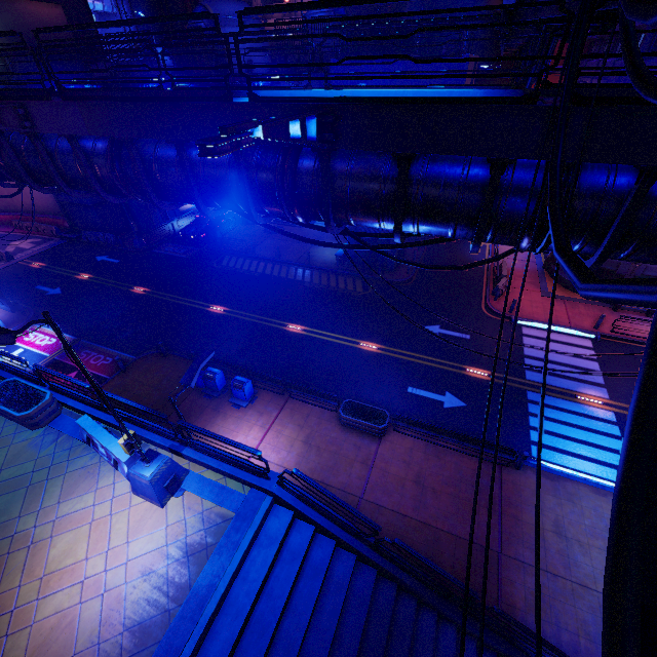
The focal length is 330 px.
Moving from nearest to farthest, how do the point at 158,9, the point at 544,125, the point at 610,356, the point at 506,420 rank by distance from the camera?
the point at 544,125 < the point at 506,420 < the point at 610,356 < the point at 158,9

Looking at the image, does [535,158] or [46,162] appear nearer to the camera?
[535,158]

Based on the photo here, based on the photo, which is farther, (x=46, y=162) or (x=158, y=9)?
(x=158, y=9)

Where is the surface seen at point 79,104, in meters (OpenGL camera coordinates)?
(-5.62, 5.07, -7.42)

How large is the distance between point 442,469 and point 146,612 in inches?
432

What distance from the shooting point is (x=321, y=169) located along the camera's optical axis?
20.8 ft

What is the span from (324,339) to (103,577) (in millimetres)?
14992

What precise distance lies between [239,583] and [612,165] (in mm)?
10988

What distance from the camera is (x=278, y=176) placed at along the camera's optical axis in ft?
22.6

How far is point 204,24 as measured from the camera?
28.1m

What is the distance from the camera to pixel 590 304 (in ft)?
74.4

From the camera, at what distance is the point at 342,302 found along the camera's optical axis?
23922 mm

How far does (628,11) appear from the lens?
272cm

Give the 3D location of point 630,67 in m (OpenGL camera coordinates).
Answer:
(2.65, 2.29, -2.88)

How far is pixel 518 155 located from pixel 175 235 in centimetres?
3528

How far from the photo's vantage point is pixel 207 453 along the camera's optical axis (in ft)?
30.7

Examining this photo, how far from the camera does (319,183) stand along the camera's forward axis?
265 inches

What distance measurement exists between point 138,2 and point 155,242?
113 ft

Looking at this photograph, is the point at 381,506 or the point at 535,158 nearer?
the point at 535,158

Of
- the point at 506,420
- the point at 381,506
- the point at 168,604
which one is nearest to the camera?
the point at 168,604

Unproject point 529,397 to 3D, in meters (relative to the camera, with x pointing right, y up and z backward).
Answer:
(10.24, -3.54, -16.77)

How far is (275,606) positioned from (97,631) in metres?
3.63

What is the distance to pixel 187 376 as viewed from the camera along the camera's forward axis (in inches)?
395
